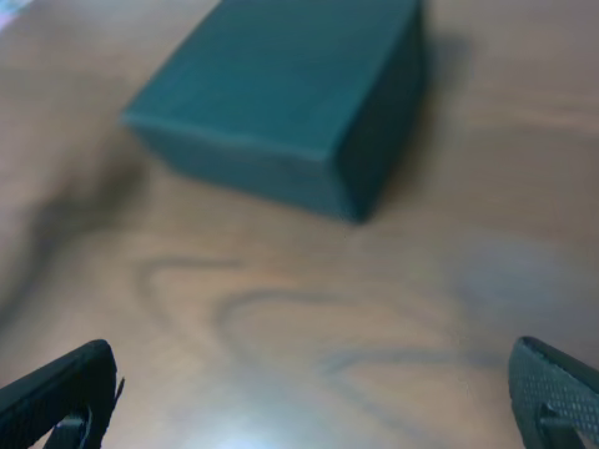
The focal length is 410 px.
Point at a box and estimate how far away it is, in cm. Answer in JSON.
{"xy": [275, 110], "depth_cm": 27.5}
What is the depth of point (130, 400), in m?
0.296
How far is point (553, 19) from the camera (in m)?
0.359
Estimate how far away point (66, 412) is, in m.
0.079
